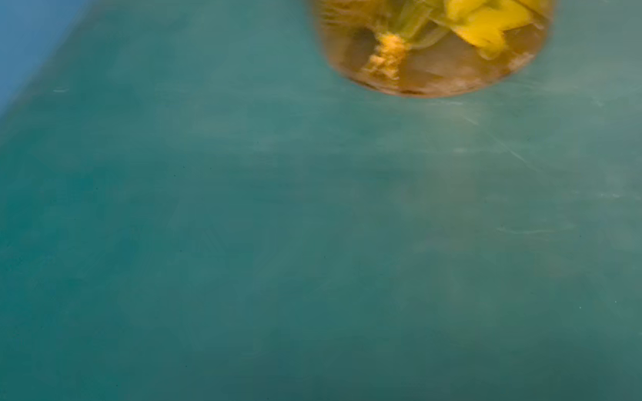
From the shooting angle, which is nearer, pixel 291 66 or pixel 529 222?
pixel 529 222

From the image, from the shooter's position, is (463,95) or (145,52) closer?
(463,95)

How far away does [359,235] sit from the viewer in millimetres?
211

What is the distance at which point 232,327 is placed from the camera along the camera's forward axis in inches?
7.99

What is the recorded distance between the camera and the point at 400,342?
18.3 centimetres

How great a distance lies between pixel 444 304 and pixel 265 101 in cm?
13.7

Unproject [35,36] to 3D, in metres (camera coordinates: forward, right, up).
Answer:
(0.357, -0.174, 0.100)

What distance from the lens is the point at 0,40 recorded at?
338 mm

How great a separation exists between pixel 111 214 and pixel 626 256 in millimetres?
214

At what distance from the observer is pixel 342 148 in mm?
239

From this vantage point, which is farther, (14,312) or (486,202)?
(14,312)

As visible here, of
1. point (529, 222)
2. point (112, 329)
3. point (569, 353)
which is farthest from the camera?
point (112, 329)

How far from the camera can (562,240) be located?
7.34 inches

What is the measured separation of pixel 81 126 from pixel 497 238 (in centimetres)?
21.6

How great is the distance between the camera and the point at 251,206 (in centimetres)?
23.3

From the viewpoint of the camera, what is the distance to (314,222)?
0.721 feet

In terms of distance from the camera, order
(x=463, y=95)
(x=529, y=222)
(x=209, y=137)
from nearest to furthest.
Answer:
(x=529, y=222) → (x=463, y=95) → (x=209, y=137)

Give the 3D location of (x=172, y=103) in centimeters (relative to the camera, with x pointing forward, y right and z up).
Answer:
(28.6, -7.4, 4.9)

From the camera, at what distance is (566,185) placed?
199mm

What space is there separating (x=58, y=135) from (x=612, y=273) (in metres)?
0.266

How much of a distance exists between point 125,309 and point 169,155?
0.073 metres

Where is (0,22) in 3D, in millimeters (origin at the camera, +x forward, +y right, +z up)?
(339, -184, 102)

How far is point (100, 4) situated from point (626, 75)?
32.6 centimetres
